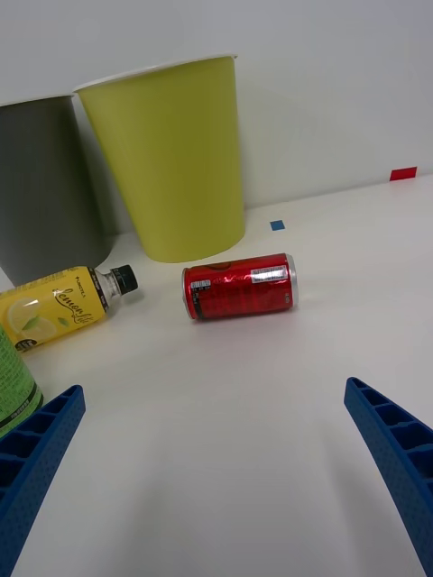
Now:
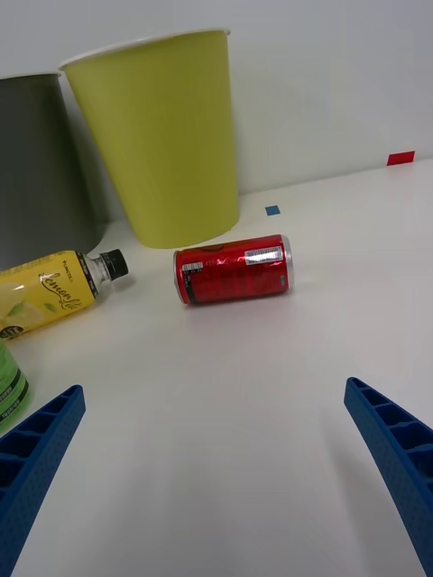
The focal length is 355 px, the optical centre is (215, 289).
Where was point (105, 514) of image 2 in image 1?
[119, 524]
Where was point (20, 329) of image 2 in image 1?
[34, 342]
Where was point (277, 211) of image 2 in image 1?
[282, 226]
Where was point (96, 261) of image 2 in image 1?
[106, 276]
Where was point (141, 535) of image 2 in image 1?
[153, 545]
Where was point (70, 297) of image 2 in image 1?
[82, 312]
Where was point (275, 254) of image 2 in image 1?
[280, 273]
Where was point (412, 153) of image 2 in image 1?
[414, 169]
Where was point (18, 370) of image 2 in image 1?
[34, 384]
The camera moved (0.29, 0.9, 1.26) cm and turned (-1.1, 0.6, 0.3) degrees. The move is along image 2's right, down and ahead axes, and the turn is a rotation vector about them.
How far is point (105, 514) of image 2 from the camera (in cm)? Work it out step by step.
Same point in image 1: (119, 524)
Lens distortion: small
With the camera's turn undone = (119, 524) rotated by (1.1, -0.6, -0.3) degrees = (117, 515)
Parallax in x = 117 − 105 = 12 px
Pixels from centre = 117 − 215 = -98 px
Depth = (focal length × move right − pixels from centre × move ahead) ÷ parallax = (355 × 0.29 − (-98) × 1.26) ÷ 12 = (102.95 − (-123.48)) ÷ 12 = 226.43 ÷ 12 = 18.9 cm
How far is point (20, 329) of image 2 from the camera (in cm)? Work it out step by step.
Same point in image 1: (34, 342)
Lens distortion: small
With the camera's turn undone = (34, 342) rotated by (1.1, -0.6, -0.3) degrees = (30, 336)
Parallax in x = 30 − 20 = 10 px
Pixels from centre = 30 − 215 = -185 px
Depth = (focal length × move right − pixels from centre × move ahead) ÷ parallax = (355 × 0.29 − (-185) × 1.26) ÷ 10 = (102.95 − (-233.1)) ÷ 10 = 336.05 ÷ 10 = 33.6 cm
